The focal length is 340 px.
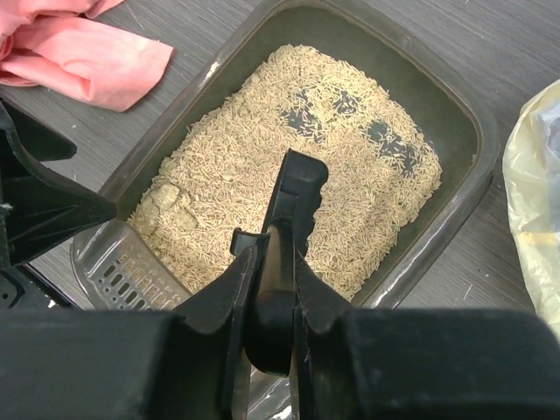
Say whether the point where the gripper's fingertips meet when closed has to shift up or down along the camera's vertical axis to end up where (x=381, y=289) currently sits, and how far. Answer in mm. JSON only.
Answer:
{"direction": "down", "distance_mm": 42}

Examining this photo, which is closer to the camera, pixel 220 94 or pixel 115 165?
pixel 220 94

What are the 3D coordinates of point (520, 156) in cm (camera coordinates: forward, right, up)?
(24.4, 17.6, 4.1)

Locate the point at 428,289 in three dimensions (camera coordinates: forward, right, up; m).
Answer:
(0.344, 0.154, -0.076)

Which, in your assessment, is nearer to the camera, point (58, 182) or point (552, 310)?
point (58, 182)

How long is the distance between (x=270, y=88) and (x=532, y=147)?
0.783 feet

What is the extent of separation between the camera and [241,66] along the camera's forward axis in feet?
1.10

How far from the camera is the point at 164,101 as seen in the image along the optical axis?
0.38 meters

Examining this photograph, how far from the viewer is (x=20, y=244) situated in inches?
8.07

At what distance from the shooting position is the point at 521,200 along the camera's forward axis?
256 millimetres

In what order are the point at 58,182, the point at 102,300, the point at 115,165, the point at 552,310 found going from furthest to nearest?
the point at 115,165 > the point at 102,300 > the point at 552,310 > the point at 58,182

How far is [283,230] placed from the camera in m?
0.16

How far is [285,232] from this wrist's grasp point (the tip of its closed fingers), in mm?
13

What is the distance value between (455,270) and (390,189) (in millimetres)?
104

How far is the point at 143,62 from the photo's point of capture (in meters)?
0.38

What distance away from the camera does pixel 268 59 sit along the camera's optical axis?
360 millimetres

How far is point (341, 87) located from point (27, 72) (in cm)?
33.7

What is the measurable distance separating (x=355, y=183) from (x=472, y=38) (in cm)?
20.1

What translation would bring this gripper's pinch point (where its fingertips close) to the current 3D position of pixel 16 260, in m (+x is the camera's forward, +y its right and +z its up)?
(0.054, -0.153, -0.010)

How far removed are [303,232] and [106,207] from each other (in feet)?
0.49

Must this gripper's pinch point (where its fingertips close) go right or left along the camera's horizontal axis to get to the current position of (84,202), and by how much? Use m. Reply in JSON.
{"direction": "left", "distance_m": 0.123}

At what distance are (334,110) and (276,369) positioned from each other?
317 mm

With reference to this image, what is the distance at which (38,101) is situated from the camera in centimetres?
39.0

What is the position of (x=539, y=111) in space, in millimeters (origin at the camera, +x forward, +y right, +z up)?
(232, 180, 70)

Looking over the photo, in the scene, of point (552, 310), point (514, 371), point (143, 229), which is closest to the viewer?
point (514, 371)

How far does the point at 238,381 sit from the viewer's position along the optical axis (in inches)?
2.96
